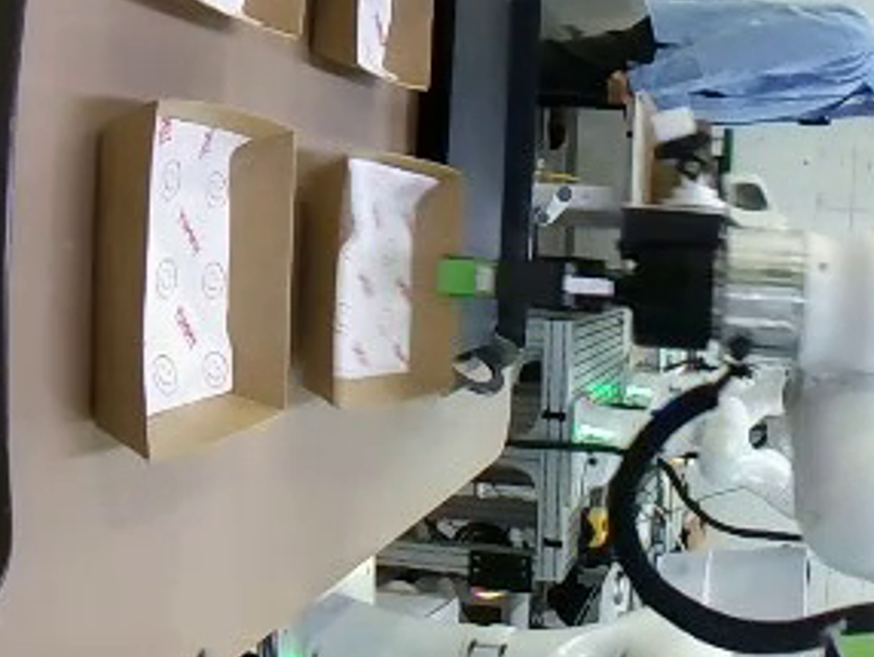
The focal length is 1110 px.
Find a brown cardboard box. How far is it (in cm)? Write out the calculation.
Position in the image: (270, 157)
Edges: (195, 102), (195, 447)
Size in pixels = 447 - 102 = 345 px
Physical size ≈ 15.7 cm
Depth = focal length · physical size / size in pixels = 1110 · 15.7 / 345 = 50.5 cm
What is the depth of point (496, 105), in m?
0.969
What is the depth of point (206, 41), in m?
0.512
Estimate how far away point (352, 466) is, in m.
0.743
